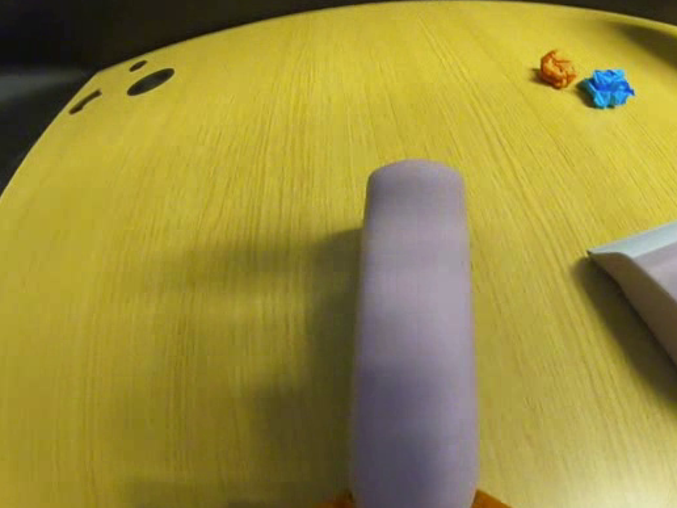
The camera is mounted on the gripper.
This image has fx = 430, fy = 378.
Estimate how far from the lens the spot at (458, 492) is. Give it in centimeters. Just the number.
8.9
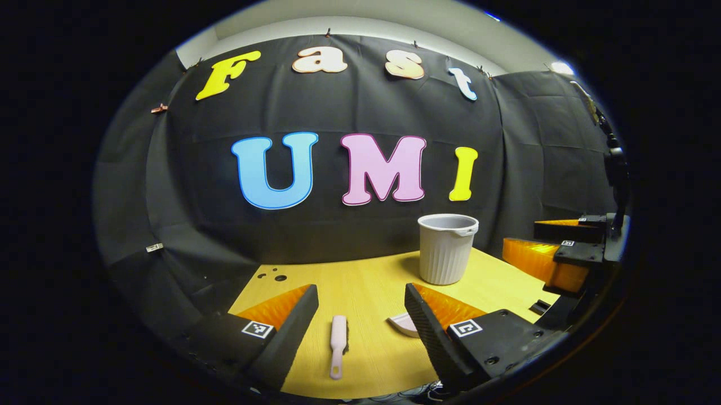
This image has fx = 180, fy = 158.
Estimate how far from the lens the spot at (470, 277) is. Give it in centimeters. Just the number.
57.1
